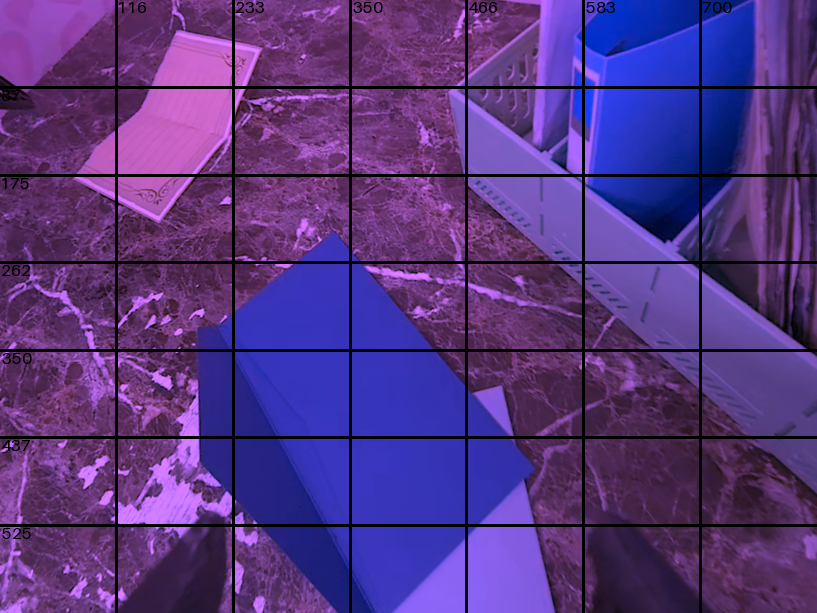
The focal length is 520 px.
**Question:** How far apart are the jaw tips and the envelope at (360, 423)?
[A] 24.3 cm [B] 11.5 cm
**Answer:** A

